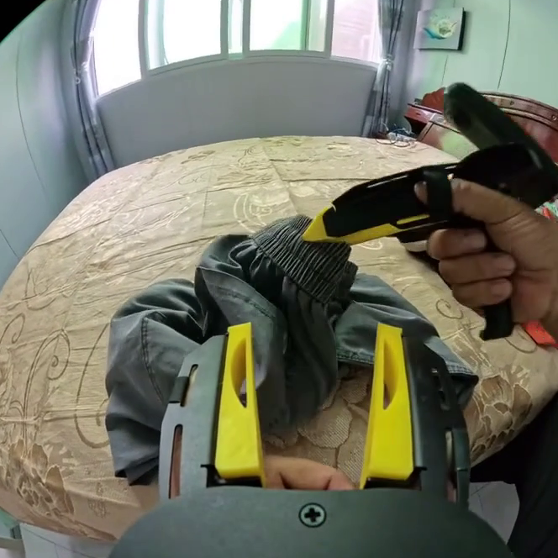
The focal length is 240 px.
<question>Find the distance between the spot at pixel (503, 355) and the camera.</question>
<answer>28.1 centimetres</answer>
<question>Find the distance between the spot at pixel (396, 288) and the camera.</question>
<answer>42.5 centimetres</answer>
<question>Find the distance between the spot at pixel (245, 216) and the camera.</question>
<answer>64.3 centimetres</answer>
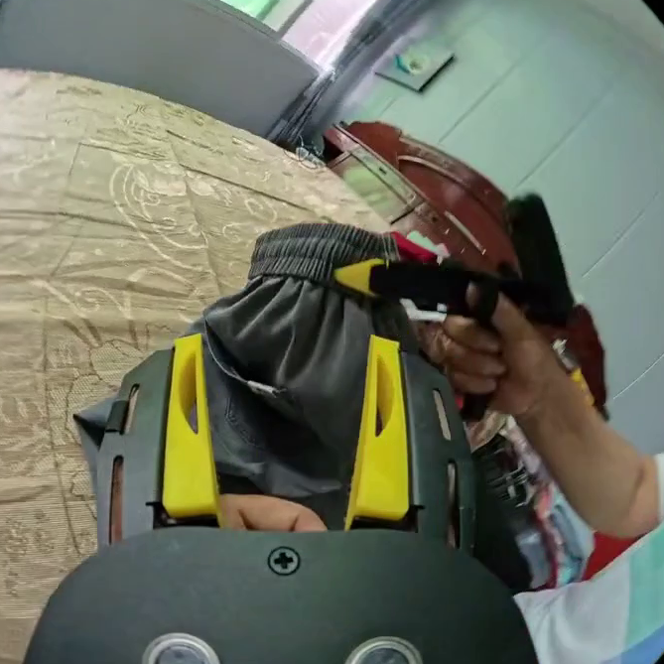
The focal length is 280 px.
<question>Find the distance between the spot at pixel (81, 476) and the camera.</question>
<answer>14.9 centimetres</answer>
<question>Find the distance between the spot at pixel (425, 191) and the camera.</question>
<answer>156.1 centimetres</answer>
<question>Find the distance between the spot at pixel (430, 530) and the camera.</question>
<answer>5.8 centimetres</answer>
